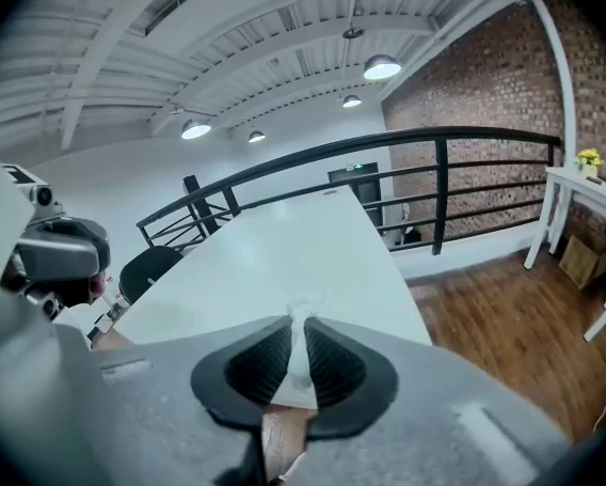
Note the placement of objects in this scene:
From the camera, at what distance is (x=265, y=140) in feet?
16.847

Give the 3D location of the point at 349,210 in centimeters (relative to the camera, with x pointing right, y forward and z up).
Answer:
(13.9, 46.5, 9.5)

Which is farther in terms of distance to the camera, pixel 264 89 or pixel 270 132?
pixel 270 132

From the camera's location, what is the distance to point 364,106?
167.94 inches

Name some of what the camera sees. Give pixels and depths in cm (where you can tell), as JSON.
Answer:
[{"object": "tissue", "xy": [299, 347]}, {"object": "curved black metal railing", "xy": [436, 143], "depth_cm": 67.6}]

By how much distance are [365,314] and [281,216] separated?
0.494 meters

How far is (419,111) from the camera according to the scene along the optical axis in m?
2.512

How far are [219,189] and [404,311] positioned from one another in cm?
121.7

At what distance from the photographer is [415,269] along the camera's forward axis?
3.595 feet

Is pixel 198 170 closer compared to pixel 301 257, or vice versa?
pixel 301 257

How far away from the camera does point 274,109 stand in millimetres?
4502

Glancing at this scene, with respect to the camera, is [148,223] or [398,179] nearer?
[148,223]

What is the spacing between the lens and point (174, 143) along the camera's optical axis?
114.82 inches

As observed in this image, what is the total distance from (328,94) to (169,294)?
6.430m

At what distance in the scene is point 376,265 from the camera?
0.242 m

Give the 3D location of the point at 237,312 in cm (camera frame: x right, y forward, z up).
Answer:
(-10.3, 23.4, -11.1)

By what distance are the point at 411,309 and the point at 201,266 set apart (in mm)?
481

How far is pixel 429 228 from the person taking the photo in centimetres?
363.7
